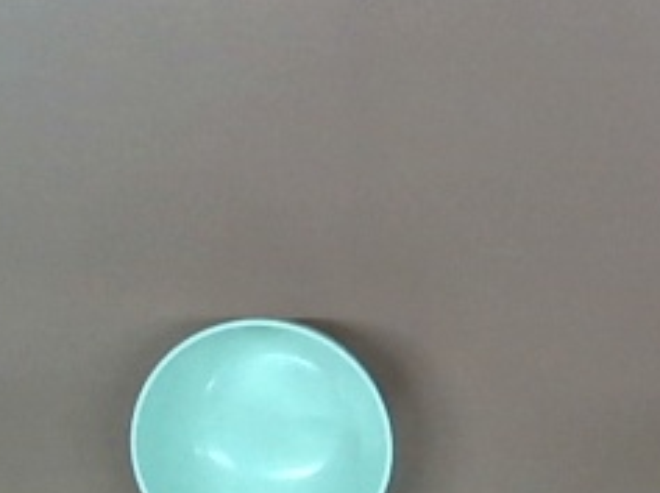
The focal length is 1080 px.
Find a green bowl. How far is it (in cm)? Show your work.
Location: (263, 449)
Edge pixels: (132, 444), (391, 444)
Size in the image = 391 - 132 = 259 px
Actual size ≈ 13.5 cm
Depth = focal length * actual size / size in the image = 1080 * 13.5 / 259 = 56.3 cm
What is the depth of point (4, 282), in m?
0.599
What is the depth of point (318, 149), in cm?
58.8
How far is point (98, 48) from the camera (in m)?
0.583
